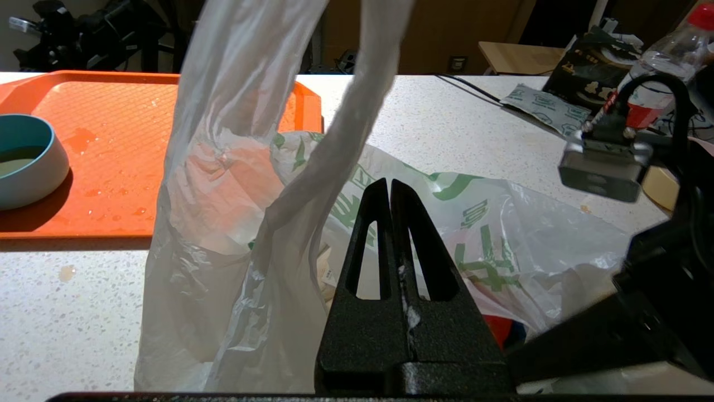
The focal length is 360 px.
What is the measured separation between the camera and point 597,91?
1.968ft

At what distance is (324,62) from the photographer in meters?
1.584

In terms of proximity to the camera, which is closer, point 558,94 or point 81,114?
point 81,114

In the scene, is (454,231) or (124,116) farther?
(124,116)

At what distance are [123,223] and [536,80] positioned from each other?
72.4 cm

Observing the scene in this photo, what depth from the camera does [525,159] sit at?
0.541m

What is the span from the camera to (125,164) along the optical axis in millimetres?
448

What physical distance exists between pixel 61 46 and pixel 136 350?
91.3cm

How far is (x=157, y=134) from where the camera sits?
48.6cm

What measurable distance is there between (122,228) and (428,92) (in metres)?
0.505

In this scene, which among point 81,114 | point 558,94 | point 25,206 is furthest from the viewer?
point 558,94

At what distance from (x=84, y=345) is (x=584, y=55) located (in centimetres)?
78.1

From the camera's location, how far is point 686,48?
0.432 metres

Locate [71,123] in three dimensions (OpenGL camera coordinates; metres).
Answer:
(-0.387, 0.111, -0.482)

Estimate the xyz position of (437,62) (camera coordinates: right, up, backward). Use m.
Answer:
(0.376, 0.673, -1.688)

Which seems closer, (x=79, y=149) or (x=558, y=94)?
(x=79, y=149)

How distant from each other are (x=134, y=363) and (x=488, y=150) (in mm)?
509

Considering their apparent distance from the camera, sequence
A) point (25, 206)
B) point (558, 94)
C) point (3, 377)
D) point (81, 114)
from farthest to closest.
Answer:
point (558, 94)
point (81, 114)
point (25, 206)
point (3, 377)

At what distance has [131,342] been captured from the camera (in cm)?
31.8

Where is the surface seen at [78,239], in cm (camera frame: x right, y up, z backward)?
(-29.4, -3.7, -37.6)

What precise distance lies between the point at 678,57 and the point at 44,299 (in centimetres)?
75.3

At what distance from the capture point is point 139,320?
0.331 meters

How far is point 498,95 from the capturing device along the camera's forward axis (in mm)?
645
